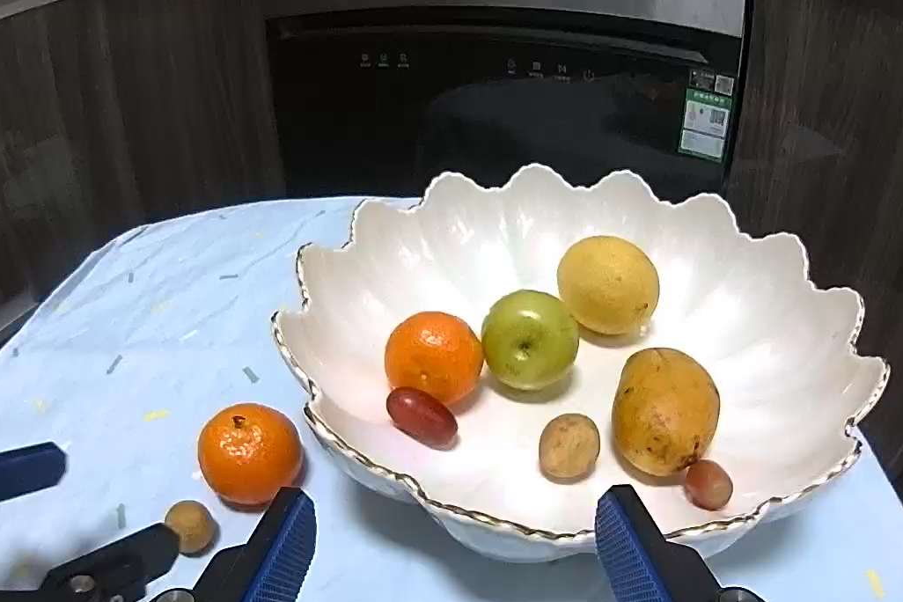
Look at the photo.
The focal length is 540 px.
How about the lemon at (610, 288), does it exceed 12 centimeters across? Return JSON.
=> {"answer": false}
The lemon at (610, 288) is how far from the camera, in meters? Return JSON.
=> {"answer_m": 0.270}
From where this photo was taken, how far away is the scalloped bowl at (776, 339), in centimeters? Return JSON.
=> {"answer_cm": 26.0}
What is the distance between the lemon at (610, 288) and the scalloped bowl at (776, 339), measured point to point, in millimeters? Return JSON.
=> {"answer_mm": 100}
